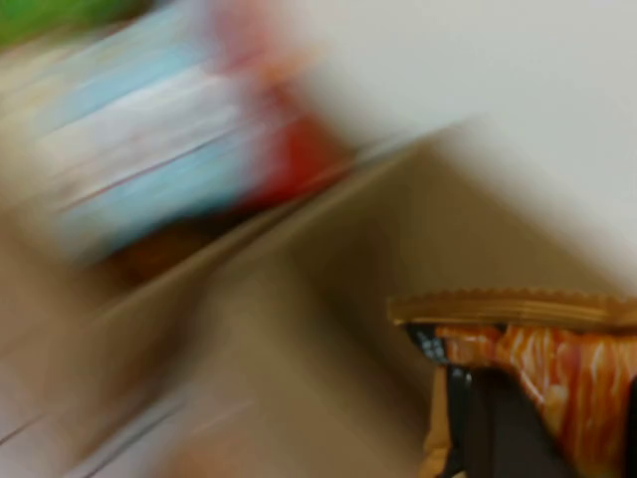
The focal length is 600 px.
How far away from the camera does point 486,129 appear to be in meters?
0.342

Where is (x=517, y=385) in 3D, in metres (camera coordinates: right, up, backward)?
(0.034, -0.023, -0.105)

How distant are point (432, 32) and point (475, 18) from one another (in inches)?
0.97

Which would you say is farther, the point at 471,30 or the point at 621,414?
the point at 471,30

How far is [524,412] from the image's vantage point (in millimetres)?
95

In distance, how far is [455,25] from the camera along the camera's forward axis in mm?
352

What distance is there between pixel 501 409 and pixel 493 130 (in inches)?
10.66

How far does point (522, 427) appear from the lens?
9.0cm

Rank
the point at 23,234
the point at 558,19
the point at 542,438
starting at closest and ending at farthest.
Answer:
the point at 542,438 < the point at 23,234 < the point at 558,19

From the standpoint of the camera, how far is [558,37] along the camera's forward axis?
0.333m

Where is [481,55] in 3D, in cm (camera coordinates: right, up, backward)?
(9.3, 11.2, -34.4)

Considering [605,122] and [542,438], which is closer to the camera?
[542,438]

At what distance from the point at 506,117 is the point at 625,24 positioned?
0.076 metres

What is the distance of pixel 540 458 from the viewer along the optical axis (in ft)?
0.269

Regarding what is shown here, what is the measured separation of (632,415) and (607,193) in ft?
0.791

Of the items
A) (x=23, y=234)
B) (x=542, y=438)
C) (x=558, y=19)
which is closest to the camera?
(x=542, y=438)

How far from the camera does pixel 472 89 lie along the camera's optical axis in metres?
0.344

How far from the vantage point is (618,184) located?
0.310 m

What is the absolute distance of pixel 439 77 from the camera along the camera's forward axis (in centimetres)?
34.9

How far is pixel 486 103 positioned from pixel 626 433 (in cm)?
26.6

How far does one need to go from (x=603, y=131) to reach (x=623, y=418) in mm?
251

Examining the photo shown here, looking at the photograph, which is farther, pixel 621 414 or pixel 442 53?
pixel 442 53

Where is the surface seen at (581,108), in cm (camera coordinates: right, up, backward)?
(14.1, 7.7, -32.4)
